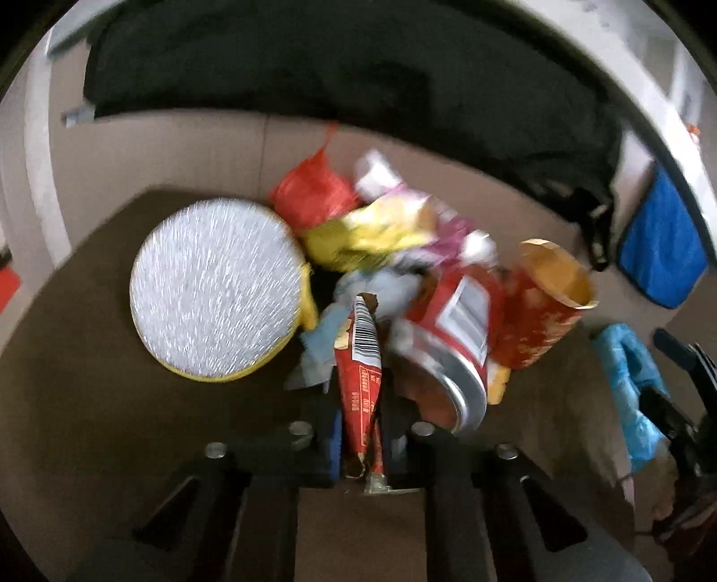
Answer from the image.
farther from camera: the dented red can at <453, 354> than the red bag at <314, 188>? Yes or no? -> no
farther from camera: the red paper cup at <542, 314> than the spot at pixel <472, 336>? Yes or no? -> yes
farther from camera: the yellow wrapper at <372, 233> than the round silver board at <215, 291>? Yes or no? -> yes
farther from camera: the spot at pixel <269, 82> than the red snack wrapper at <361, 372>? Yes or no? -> yes
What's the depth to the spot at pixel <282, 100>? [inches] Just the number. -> 8
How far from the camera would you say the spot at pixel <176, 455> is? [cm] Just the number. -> 10
